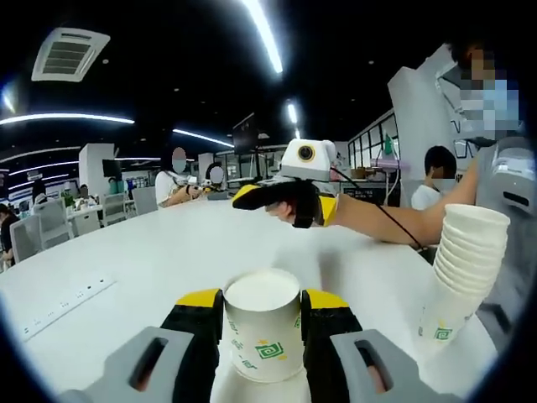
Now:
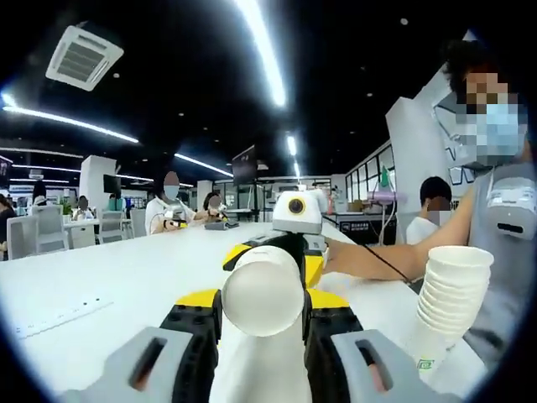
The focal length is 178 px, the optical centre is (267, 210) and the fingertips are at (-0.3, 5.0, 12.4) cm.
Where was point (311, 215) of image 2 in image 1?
[321, 162]
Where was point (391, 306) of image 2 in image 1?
[402, 274]
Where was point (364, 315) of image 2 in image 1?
[375, 280]
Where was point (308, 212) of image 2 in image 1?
[317, 159]
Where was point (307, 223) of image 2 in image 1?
[316, 170]
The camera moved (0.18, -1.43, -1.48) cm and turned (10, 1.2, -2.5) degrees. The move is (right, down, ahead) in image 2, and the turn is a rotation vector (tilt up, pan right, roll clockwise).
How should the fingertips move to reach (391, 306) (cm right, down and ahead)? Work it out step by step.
Same point in image 1: (402, 274)
Lens distortion: too large to triangulate
Depth by eye ~ 22.1 cm
Right of the camera ~ 21.8 cm
Down from the camera ~ 16.8 cm
From the fingertips = (right, down, depth) - fingertips = (21.8, 16.8, 22.1) - (-0.3, 5.0, 12.4) = (22.1, 11.8, 9.7) cm
Would closing now pinch that exact spot? no
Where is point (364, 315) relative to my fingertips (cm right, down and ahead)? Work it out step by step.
Same point in image 1: (375, 280)
Lens distortion: too large to triangulate
Depth by eye ~ 22.1 cm
Right of the camera ~ 15.8 cm
Down from the camera ~ 17.0 cm
From the fingertips = (right, down, depth) - fingertips = (15.8, 17.0, 22.1) - (-0.3, 5.0, 12.4) = (16.1, 12.0, 9.7) cm
Would closing now pinch that exact spot? no
